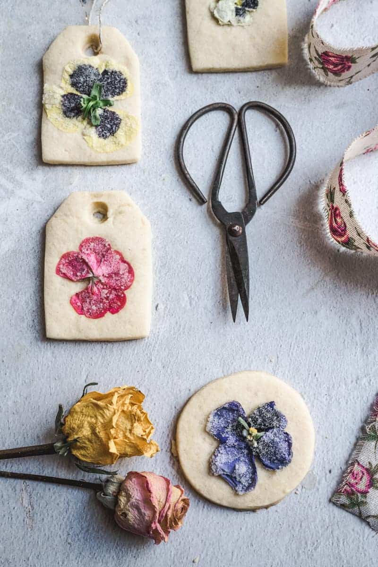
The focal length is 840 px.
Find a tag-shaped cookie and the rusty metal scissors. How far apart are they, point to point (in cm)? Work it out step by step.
Tag-shaped cookie: pixel (98, 269), depth ≈ 39.9 cm
Rusty metal scissors: pixel (252, 203), depth ≈ 40.7 cm
Gap across the image ≈ 8.1 cm
Depth gap = 40.7 − 39.9 = 0.8 cm
Distance = √(gap across the image² + depth gap²) = √(8.1² + 0.8²) = 8.1 cm
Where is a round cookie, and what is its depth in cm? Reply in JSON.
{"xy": [206, 444], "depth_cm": 39.5}
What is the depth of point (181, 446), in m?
0.395
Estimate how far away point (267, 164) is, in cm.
41.4
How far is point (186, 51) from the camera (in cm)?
42.1
